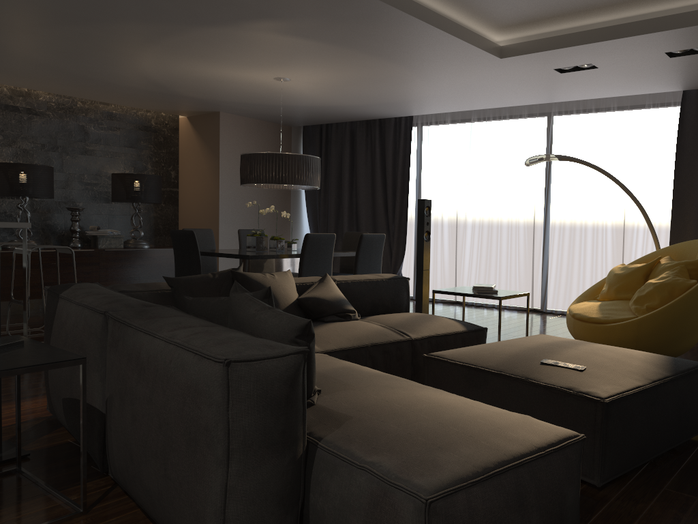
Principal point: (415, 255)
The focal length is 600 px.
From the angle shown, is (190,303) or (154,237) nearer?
(190,303)

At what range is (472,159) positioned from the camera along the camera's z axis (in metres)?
7.92

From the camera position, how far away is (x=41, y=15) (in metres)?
4.33

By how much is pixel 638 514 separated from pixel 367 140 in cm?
712

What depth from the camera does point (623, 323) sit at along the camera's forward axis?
14.3 feet

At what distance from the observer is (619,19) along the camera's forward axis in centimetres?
465

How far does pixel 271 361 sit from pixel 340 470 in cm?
37

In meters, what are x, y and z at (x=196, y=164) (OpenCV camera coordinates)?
(-3.02, -1.27, 8.29)

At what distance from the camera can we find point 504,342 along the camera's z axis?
3.29 meters

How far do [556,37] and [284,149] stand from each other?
515cm

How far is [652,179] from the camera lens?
6.78m

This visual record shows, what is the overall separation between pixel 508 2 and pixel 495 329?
319cm

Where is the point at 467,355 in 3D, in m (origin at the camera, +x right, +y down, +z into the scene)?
(0.27, 0.50, 3.04)

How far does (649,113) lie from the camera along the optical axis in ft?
22.1

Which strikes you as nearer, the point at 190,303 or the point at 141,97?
the point at 190,303

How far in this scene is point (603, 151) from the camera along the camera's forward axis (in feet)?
23.2

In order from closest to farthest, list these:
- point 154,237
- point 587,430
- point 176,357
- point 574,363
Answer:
1. point 176,357
2. point 587,430
3. point 574,363
4. point 154,237

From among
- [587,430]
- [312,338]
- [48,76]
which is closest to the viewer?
[312,338]

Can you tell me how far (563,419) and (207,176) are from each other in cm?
685

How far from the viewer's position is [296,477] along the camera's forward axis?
176 centimetres

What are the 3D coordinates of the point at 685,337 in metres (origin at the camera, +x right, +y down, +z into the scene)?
(1.96, 0.59, 4.35)

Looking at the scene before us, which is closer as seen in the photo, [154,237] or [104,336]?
[104,336]

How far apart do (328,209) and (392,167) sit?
1296 millimetres
